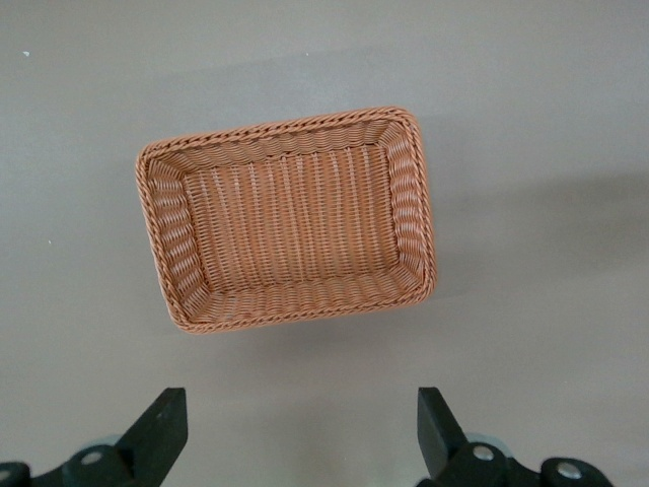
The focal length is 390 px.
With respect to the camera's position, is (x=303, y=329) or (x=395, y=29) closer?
(x=395, y=29)

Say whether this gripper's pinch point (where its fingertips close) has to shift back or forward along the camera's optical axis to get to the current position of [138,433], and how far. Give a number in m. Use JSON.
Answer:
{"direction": "back", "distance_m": 0.048}

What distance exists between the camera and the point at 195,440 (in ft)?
1.942

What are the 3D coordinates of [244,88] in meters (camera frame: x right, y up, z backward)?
(-0.106, 0.204, -0.502)

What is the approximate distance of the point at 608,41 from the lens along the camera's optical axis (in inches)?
19.49

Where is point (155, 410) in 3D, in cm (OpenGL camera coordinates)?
(-5.7, -5.4, -13.0)

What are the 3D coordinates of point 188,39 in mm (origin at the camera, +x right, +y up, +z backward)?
(-176, 263, -490)

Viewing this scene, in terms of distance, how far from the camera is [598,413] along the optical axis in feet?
1.940

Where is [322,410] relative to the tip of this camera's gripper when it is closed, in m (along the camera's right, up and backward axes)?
(0.003, -0.180, -0.422)

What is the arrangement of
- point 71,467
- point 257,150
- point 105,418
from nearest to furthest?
point 71,467
point 257,150
point 105,418

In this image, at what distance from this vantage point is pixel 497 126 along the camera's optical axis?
0.513 m

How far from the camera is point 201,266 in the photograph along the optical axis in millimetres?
542

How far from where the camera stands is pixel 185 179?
0.519 metres

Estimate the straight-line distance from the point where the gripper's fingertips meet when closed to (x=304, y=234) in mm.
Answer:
381

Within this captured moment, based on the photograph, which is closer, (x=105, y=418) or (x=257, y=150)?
(x=257, y=150)

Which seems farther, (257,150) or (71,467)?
(257,150)

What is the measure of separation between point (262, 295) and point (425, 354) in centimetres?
25.1

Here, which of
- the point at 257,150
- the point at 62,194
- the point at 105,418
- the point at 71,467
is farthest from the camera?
the point at 105,418

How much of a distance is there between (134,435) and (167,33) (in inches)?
20.27

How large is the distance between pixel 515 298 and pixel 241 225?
398mm

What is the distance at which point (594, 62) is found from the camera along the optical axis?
0.500 metres

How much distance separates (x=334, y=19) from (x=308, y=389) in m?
0.503

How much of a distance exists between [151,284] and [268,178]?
22.3 cm

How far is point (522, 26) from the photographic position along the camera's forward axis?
491 mm

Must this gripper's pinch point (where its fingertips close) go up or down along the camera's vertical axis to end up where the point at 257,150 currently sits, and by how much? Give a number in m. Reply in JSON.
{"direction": "up", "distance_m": 0.184}

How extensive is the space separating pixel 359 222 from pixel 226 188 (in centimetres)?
18.3

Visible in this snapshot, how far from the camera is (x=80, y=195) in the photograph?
0.525 metres
